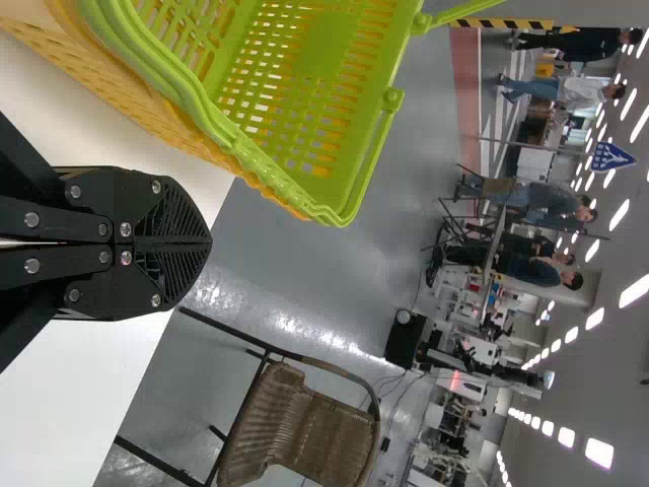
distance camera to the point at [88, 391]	1.4 feet
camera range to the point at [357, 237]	9.4 feet
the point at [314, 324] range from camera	8.5 feet
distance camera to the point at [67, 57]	0.9 feet
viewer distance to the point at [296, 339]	7.9 feet
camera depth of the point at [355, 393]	12.4 feet
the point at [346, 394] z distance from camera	11.5 feet
